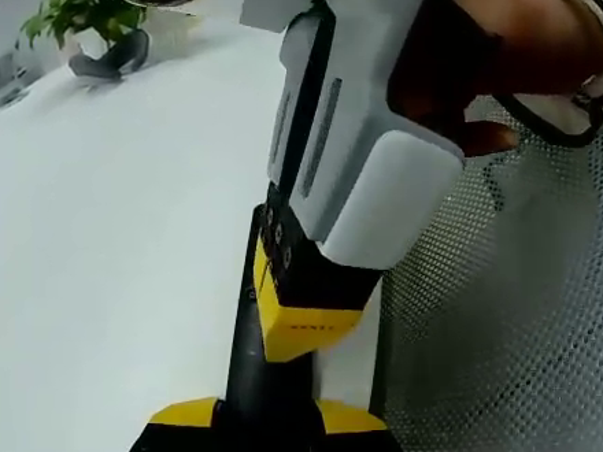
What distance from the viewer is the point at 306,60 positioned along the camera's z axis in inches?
3.28

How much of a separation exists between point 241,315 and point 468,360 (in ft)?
0.377

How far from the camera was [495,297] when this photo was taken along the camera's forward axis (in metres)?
0.115

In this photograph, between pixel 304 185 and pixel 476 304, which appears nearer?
pixel 304 185

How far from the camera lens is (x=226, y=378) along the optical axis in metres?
0.123

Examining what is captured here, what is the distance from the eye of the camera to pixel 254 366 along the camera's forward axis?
11.8cm

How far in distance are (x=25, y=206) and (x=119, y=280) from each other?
0.584 feet

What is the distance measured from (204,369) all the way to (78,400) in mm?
79

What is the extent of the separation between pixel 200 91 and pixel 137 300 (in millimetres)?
307

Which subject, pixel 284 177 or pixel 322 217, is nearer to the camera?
pixel 322 217

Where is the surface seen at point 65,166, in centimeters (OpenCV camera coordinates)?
(-25.3, -7.4, 23.4)

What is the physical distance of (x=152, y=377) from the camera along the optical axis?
4.64 inches

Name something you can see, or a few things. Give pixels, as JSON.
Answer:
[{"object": "green plant", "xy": [85, 14]}]

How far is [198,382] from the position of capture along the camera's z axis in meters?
0.120

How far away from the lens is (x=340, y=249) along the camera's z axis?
0.205 feet

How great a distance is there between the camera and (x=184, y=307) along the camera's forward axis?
0.147 meters

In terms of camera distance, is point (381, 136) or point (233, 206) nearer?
point (381, 136)

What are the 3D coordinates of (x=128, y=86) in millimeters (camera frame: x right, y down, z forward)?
(-281, -245, 384)
